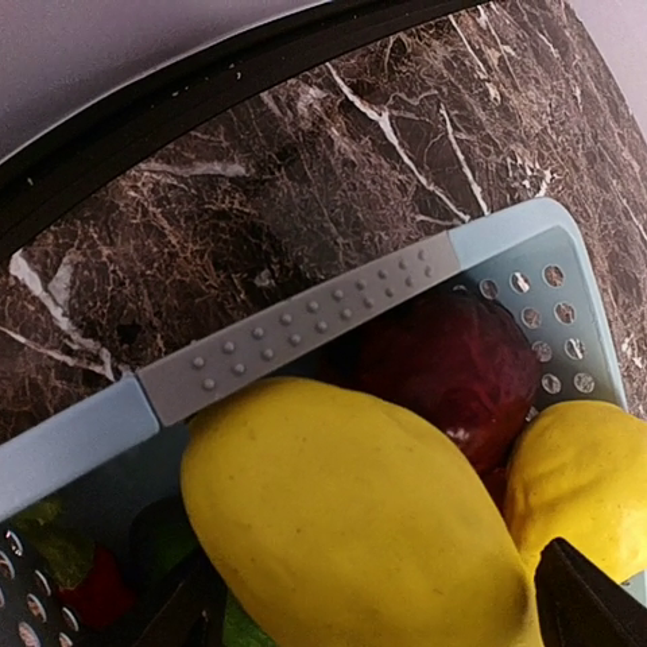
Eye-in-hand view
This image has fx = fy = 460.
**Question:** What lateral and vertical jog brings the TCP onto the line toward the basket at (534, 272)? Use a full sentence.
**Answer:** Aiming the tool tip at the basket without moving forward requires 0.058m to the right and 0.038m up.

